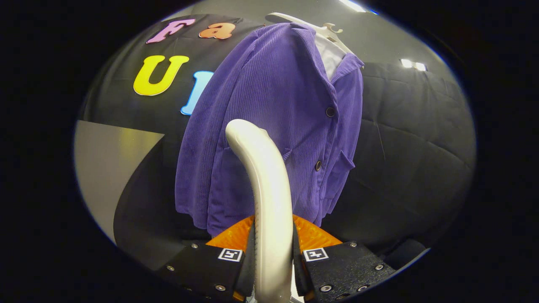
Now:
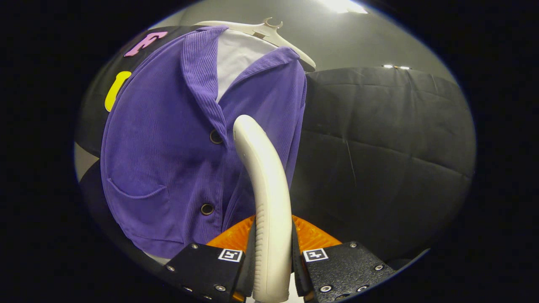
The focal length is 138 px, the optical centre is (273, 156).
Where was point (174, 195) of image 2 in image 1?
[301, 152]
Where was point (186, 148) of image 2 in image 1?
[315, 117]
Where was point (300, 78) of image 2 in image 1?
[360, 78]
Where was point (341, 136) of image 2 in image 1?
[373, 120]
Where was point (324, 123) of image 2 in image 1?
hidden
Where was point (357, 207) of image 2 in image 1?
[385, 178]
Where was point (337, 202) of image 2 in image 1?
[370, 174]
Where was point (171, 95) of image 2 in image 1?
[302, 78]
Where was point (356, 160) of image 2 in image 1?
[385, 140]
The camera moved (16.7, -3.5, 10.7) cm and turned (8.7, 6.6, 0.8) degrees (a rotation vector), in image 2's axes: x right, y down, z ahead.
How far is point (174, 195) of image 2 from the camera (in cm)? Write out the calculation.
In image 1: (301, 152)
Lens distortion: too large to triangulate
Depth by eye ≈ 15.7 cm
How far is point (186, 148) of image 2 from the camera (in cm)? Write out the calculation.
In image 1: (315, 117)
Lens distortion: too large to triangulate
Depth by eye ≈ 15.9 cm
